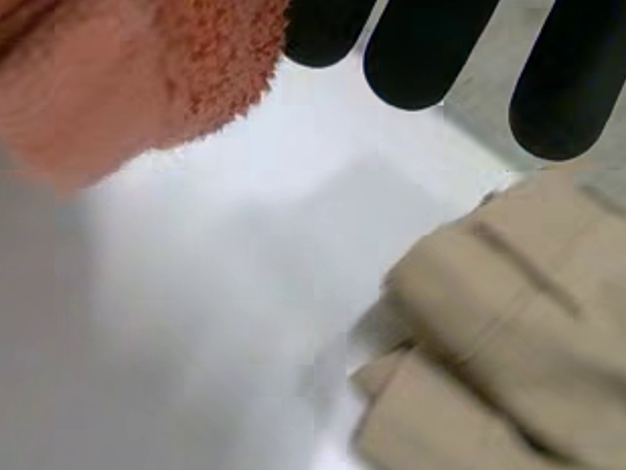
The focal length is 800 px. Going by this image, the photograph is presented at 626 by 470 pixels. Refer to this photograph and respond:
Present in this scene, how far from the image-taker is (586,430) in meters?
0.254

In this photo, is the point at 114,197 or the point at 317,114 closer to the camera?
the point at 114,197

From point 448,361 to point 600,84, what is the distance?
166 millimetres

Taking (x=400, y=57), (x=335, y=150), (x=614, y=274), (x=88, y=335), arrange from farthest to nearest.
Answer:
(x=335, y=150)
(x=614, y=274)
(x=88, y=335)
(x=400, y=57)

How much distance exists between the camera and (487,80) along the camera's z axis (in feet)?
1.991

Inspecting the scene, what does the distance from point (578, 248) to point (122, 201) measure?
182 millimetres

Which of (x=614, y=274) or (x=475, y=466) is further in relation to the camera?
(x=614, y=274)

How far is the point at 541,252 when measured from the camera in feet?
0.987

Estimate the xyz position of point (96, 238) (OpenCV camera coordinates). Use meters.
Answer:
(-0.068, 0.001, 0.254)

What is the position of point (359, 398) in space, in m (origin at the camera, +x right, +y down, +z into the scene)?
(0.015, 0.053, 0.273)

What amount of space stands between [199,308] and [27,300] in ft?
0.190

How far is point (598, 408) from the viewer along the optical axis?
0.257 metres

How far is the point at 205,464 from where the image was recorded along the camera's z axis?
0.215 meters

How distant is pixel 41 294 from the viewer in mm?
223

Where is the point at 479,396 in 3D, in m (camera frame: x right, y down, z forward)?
(0.054, 0.051, 0.267)

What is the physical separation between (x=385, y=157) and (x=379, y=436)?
0.765 ft

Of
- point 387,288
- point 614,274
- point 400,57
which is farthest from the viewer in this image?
point 614,274

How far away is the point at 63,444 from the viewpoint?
194 mm

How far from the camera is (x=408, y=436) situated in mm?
245

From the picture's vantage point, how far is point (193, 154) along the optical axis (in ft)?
1.076

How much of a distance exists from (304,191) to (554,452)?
0.159m

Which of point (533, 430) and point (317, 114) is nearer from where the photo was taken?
point (533, 430)

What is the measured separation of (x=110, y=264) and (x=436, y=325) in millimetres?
105
